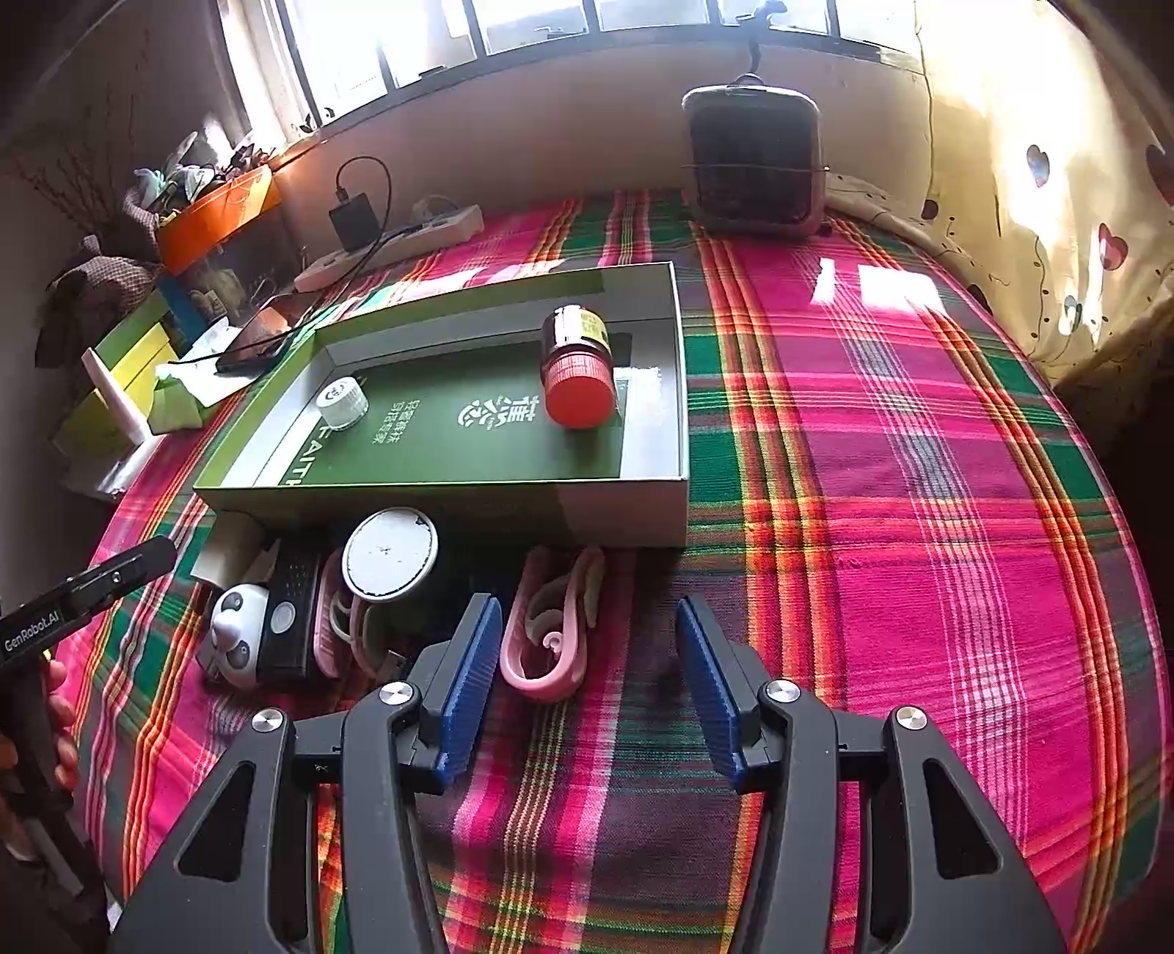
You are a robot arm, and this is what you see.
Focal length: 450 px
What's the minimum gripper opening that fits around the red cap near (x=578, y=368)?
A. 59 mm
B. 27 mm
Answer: B
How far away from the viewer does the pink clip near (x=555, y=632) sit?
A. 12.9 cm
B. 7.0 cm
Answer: A
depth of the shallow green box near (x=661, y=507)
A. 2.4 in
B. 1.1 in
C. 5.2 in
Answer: C
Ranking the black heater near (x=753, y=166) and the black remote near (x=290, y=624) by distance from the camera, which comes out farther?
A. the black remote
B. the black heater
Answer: B
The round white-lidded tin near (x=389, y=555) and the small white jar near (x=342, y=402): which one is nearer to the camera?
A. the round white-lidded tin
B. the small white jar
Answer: A
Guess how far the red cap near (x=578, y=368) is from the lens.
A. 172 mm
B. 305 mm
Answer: A
